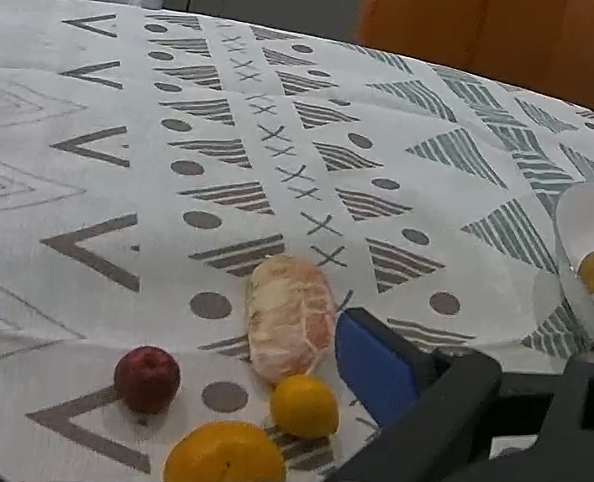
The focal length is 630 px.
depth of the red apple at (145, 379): 0.211 meters
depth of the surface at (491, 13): 0.848 meters
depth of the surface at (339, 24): 1.776 meters
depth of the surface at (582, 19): 0.848 meters
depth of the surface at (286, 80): 0.448 meters
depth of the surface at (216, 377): 0.243 meters
